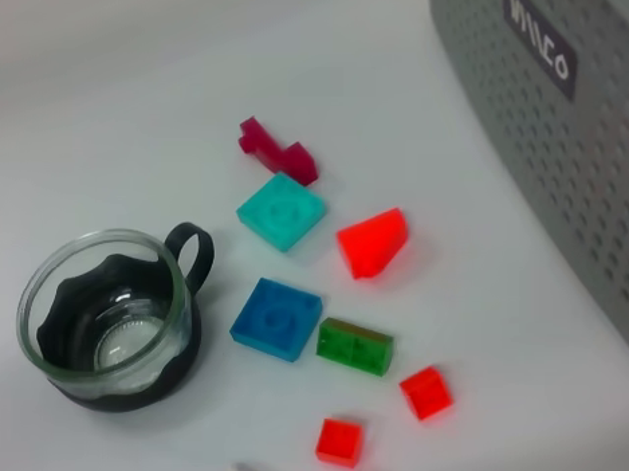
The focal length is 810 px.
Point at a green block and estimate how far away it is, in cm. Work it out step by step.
Position in the image: (358, 348)
Edges: (319, 335), (391, 358)
Size in the image = √((391 - 319)² + (358 - 335)²) = 76 px
True size ≈ 3.3 cm
Depth = focal length × true size / size in the image = 810 × 3.3 / 76 = 35.2 cm
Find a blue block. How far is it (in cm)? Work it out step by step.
Position in the image: (278, 318)
Edges: (244, 307), (311, 331)
Size in the image = √((311 - 244)² + (331 - 307)²) = 71 px
True size ≈ 3.3 cm
Depth = focal length × true size / size in the image = 810 × 3.3 / 71 = 37.6 cm
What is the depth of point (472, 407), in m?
0.335
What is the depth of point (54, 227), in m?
0.441
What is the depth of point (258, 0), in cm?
50.4
